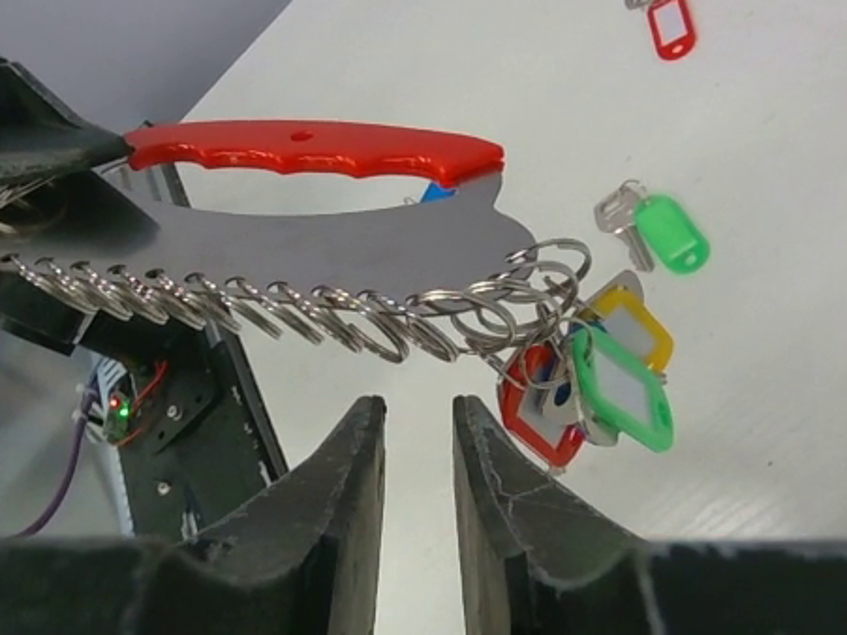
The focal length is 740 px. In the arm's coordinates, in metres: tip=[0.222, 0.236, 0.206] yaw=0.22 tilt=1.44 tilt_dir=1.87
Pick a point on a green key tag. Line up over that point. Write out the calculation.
Green key tag: pixel (622, 389)
Going straight down, the gripper lands at: (685, 572)
Gap right in the picture ≈ 0.035 m (measured in the arm's xy plane; from this camera angle, the point appears left of the landing spot)
Gap up in the picture ≈ 0.002 m
Picture right, in the arm's axes = (cos(yaw), sin(yaw)) = (cos(0.22), sin(0.22)) = (0.976, 0.218)
Picture up, in the arm's axes = (-sin(yaw), cos(yaw)) = (-0.218, 0.976)
Move = gap right * picture right + gap up * picture up = 0.035 * (0.976, 0.218) + 0.002 * (-0.218, 0.976) = (0.034, 0.010) m
New position = tip + move = (0.222, 0.236) + (0.034, 0.010) = (0.256, 0.246) m
Distance to move = sqrt(0.034^2 + 0.010^2) = 0.035 m
Lined up before the move (within 0.02 m)? 0.035 >= 0.02, so no
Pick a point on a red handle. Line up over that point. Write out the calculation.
Red handle: pixel (284, 145)
Going straight down, the gripper lands at: (685, 572)
Gap right in the picture ≈ -0.036 m
Gap up in the picture ≈ 0.081 m
Picture right, in the arm's axes = (cos(yaw), sin(yaw)) = (cos(0.22), sin(0.22)) = (0.976, 0.218)
Picture up, in the arm's axes = (-sin(yaw), cos(yaw)) = (-0.218, 0.976)
Move = gap right * picture right + gap up * picture up = -0.036 * (0.976, 0.218) + 0.081 * (-0.218, 0.976) = (-0.053, 0.071) m
New position = tip + move = (0.222, 0.236) + (-0.053, 0.071) = (0.169, 0.307) m
Distance to move = sqrt((-0.053)^2 + 0.071^2) = 0.089 m
Lined up before the move (within 0.02 m)? 0.089 >= 0.02, so no
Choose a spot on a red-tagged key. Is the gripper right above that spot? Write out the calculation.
Red-tagged key: pixel (673, 27)
Going straight down, the gripper lands at: (685, 572)
Gap right in the picture ≈ 0.048 m
Gap up in the picture ≈ 0.292 m
Picture right, in the arm's axes = (cos(yaw), sin(yaw)) = (cos(0.22), sin(0.22)) = (0.976, 0.218)
Picture up, in the arm's axes = (-sin(yaw), cos(yaw)) = (-0.218, 0.976)
Move = gap right * picture right + gap up * picture up = 0.048 * (0.976, 0.218) + 0.292 * (-0.218, 0.976) = (-0.017, 0.295) m
New position = tip + move = (0.222, 0.236) + (-0.017, 0.295) = (0.205, 0.531) m
Distance to move = sqrt((-0.017)^2 + 0.295^2) = 0.295 m
Lined up (within 0.02 m)? 0.295 >= 0.02, so no
